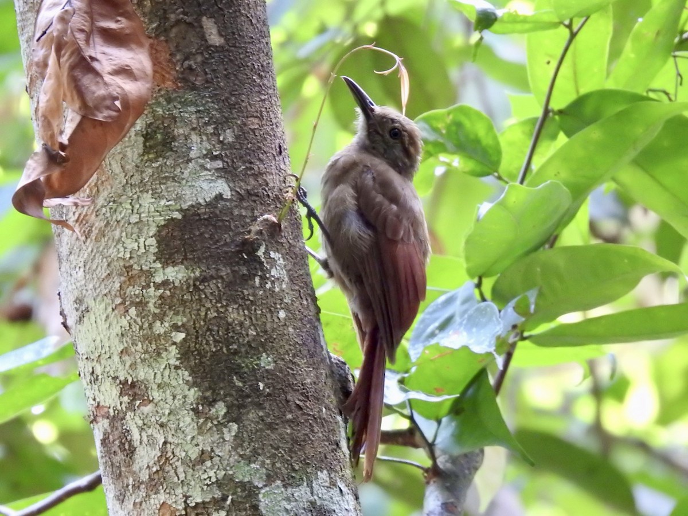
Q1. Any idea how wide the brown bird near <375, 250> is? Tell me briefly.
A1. Maybe 0.054 metres.

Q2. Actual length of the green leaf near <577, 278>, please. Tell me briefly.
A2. It's 0.079 metres long.

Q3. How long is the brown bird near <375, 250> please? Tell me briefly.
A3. It measures roughly 0.204 metres.

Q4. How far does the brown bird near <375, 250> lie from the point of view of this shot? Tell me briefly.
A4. That's 0.634 metres.

